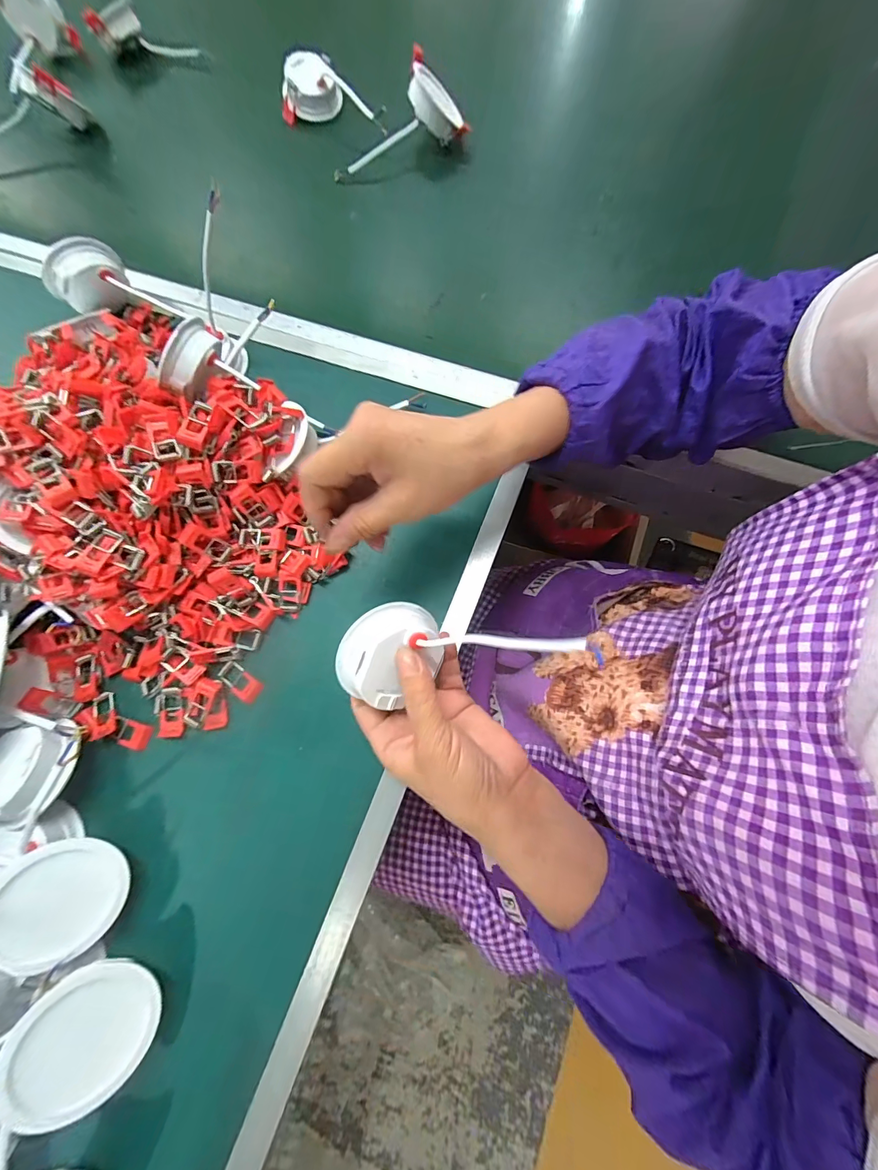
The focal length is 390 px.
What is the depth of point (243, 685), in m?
0.31
